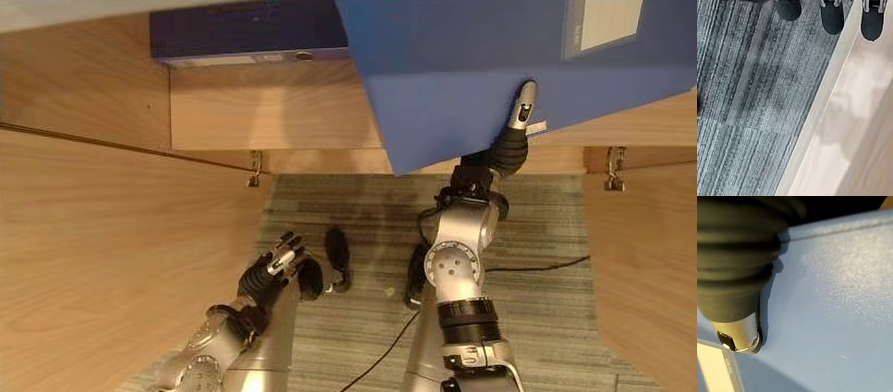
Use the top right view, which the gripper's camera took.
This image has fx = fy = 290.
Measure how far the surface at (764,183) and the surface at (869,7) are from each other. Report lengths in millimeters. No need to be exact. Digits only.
561
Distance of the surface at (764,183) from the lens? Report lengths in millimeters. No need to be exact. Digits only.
656
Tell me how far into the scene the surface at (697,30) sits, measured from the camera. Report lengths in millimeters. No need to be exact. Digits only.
518
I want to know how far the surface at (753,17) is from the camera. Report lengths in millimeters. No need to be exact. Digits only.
511
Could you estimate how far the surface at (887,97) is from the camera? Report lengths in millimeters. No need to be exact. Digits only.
498
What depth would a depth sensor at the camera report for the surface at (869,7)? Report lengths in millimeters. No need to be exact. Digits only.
161
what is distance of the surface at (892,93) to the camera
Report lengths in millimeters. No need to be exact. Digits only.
495
